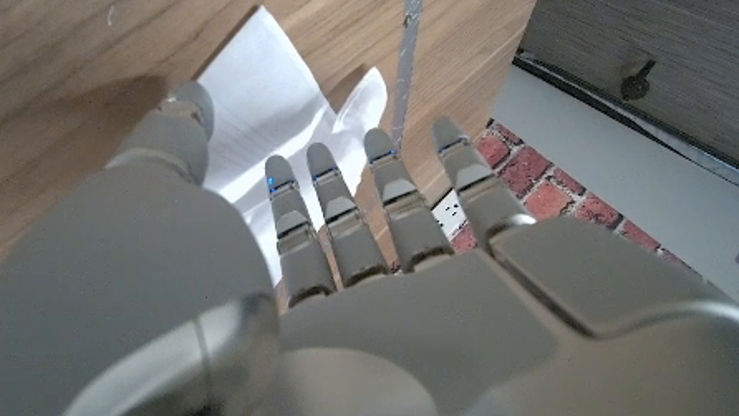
Q1. Estimate the distance that separates the spot at x=22, y=191 and the spot at x=633, y=116.
[1] 1.05 m [2] 1.98 m
A1. 2

Q2. Along the viewing direction, how far away is the spot at x=633, y=116?
[1] 0.18 m [2] 0.80 m [3] 1.66 m [4] 0.38 m
A2. 3

Q3. The spot at x=531, y=75 — depth?
[1] 1.83 m [2] 1.05 m
A3. 1

Q4. How far is the spot at x=524, y=45 away from the spot at x=239, y=120?
[1] 0.79 m [2] 1.86 m [3] 2.85 m [4] 1.21 m
A4. 2

Q5. Which is further off, the spot at x=239, y=120 or the spot at x=524, y=45?
[1] the spot at x=239, y=120 [2] the spot at x=524, y=45
A5. 2

Q6. Which sits closer to the camera, the spot at x=22, y=191 or the spot at x=643, y=101, in this frame?
[1] the spot at x=22, y=191 [2] the spot at x=643, y=101
A6. 1

